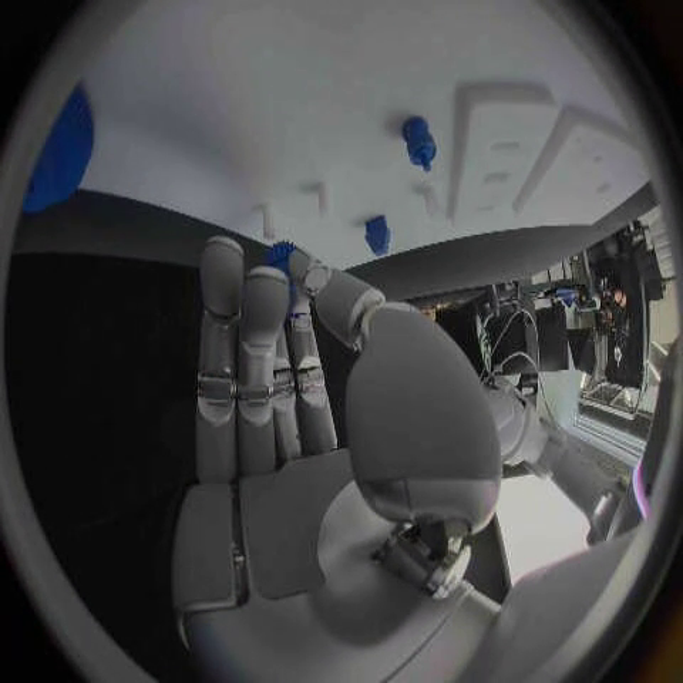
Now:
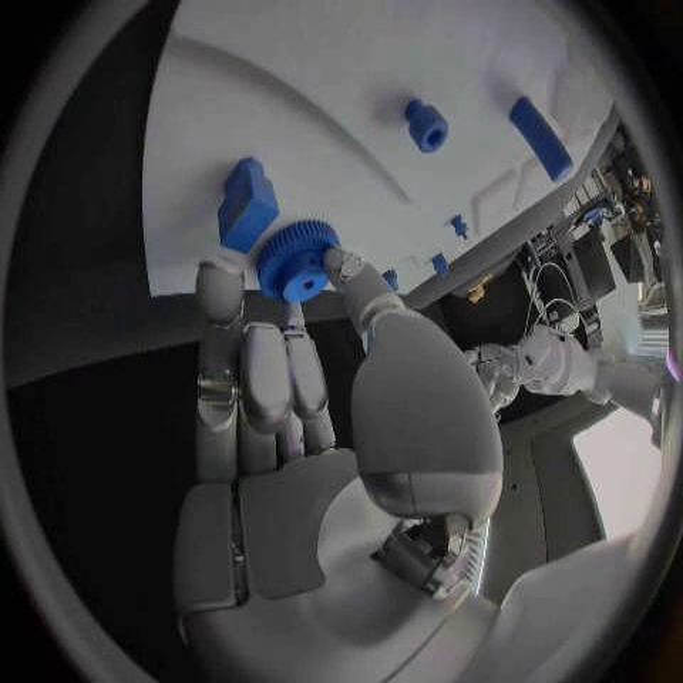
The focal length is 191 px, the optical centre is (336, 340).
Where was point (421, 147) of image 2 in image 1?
moved
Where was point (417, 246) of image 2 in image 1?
[324, 162]
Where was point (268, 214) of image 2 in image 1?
moved
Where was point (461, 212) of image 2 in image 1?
[429, 119]
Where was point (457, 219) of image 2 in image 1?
[416, 125]
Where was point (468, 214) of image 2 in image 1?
[445, 141]
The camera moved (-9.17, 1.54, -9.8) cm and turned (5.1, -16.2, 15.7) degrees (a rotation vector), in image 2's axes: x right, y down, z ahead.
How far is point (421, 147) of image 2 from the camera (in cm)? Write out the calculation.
Match in image 1: it moved, so can't triangulate
Depth ≈ 5.0 cm
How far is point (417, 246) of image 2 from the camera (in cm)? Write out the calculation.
Match in image 1: (324, 162)
Lens distortion: too large to triangulate
Depth ≈ 19.3 cm
